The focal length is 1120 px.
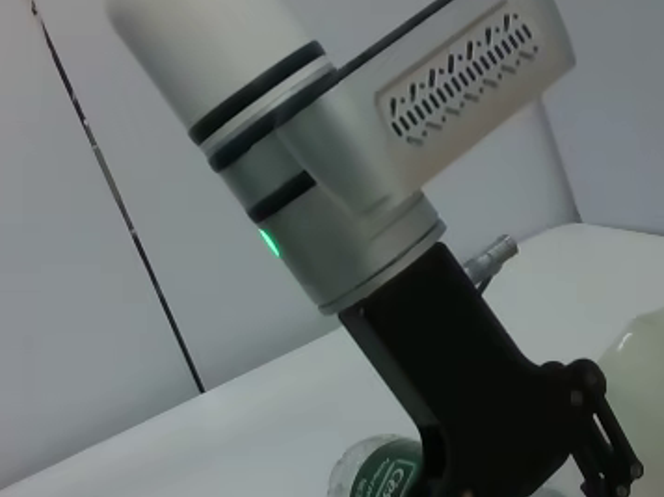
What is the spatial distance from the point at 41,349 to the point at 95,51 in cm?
23.2

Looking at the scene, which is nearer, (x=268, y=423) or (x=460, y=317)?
(x=460, y=317)

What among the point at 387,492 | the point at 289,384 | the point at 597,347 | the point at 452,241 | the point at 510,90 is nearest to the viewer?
the point at 510,90

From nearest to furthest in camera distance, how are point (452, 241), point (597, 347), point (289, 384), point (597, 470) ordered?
1. point (597, 470)
2. point (597, 347)
3. point (289, 384)
4. point (452, 241)

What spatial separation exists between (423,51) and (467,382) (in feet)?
0.394

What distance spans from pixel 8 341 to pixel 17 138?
155mm

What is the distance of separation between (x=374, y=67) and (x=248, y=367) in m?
0.613

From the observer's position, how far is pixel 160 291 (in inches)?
35.83

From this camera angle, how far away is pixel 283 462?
72.3cm

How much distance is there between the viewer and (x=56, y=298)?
2.889 ft

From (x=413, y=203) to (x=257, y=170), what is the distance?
5.6 cm

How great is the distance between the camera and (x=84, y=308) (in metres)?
0.888

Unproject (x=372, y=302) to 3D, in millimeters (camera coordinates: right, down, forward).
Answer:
(14, 19, 396)

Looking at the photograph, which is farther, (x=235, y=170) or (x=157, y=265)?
(x=157, y=265)

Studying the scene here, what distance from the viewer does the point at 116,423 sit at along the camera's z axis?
0.911m

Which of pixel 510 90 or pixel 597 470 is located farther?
pixel 597 470

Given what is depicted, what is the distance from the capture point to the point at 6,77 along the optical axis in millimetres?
846

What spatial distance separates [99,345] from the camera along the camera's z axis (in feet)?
2.943

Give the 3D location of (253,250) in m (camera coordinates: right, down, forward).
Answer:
(-0.064, 0.002, 0.927)

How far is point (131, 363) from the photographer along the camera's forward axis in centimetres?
90.8

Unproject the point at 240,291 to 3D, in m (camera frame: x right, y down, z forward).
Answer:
(-0.075, 0.035, 0.929)

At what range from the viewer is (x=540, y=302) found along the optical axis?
2.726 ft

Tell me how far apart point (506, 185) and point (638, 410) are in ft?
1.538
